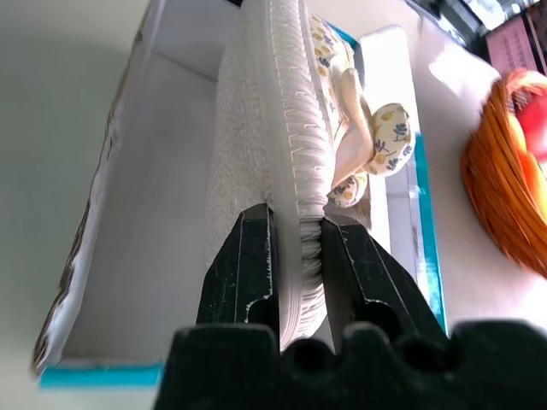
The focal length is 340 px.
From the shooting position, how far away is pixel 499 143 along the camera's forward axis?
0.291 m

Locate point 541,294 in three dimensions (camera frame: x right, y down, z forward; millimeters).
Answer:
(287, 95, 351)

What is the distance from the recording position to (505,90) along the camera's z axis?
0.307 meters

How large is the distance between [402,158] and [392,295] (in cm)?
10.8

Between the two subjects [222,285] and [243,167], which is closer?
[222,285]

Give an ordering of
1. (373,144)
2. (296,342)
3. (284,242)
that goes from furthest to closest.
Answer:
(373,144), (284,242), (296,342)

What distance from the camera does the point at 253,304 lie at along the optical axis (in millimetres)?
61

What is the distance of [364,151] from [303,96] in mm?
56

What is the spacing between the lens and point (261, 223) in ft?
0.272

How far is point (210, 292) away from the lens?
6.4 centimetres

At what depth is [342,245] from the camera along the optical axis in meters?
0.074

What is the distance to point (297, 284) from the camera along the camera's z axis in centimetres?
8.9

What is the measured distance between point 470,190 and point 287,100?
306 mm

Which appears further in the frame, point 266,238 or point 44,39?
point 44,39

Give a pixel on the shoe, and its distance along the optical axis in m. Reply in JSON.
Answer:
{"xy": [295, 163], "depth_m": 0.093}

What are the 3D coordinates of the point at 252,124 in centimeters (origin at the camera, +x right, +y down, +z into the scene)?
(-0.5, -2.6, 11.0)

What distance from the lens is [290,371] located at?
5.6cm

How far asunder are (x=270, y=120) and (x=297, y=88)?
15mm
